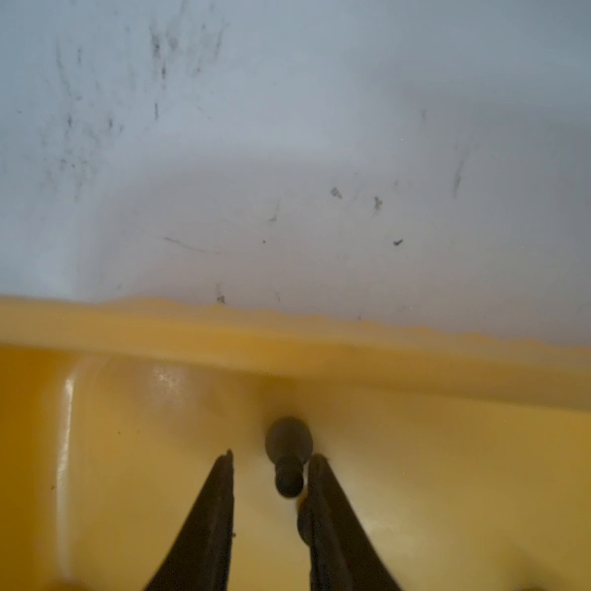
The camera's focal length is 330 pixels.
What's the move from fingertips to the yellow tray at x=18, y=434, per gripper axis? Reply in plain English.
Using the gripper's own axes, the move from the fingertips to the yellow tray at x=18, y=434 is 79 millimetres left, 2 millimetres up and 14 millimetres forward.

